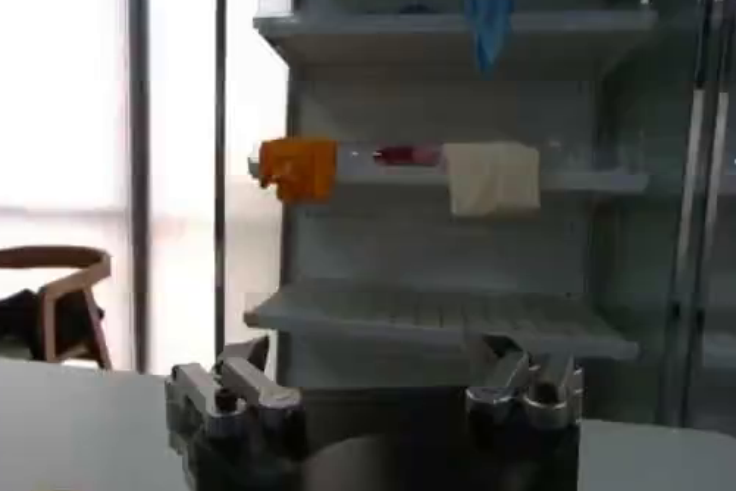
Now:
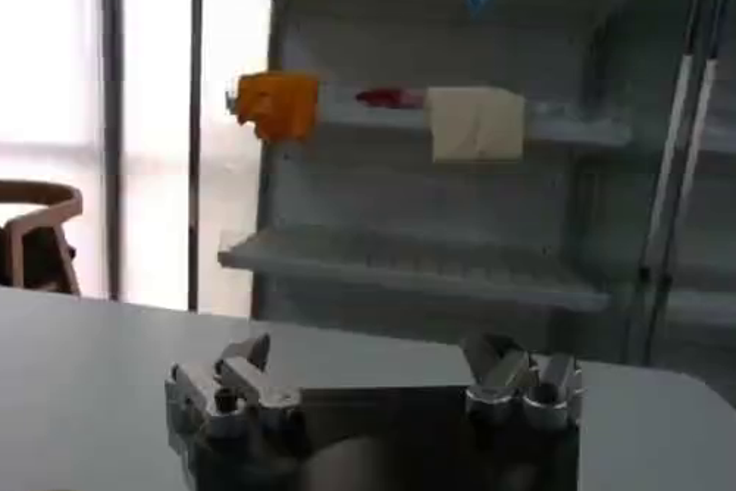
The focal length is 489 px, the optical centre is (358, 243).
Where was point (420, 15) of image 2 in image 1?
[431, 75]
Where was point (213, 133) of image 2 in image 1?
[237, 195]
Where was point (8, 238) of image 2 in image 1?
[40, 304]
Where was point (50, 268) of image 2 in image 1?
[80, 330]
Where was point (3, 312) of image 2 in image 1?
[42, 386]
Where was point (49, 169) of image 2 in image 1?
[80, 234]
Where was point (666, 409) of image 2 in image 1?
[709, 471]
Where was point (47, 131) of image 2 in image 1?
[78, 198]
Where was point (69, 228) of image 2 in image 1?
[99, 291]
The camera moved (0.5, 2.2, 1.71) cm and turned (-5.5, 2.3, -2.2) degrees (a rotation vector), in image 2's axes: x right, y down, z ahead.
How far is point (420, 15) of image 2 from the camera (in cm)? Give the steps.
In image 1: (431, 75)
Lens distortion: small
Corrected for the turn = (431, 75) rotated by (5.5, -2.3, 2.2) degrees = (421, 24)
Shift in y = 24 − 15 = 9 px, too small to triangulate
Depth ≈ 137.9 cm
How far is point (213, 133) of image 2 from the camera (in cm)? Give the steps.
In image 1: (237, 195)
Lens distortion: small
Corrected for the turn = (237, 195) rotated by (5.5, -2.3, 2.2) degrees = (217, 141)
Shift in y = 141 − 133 = 8 px, too small to triangulate
Depth ≈ 173.8 cm
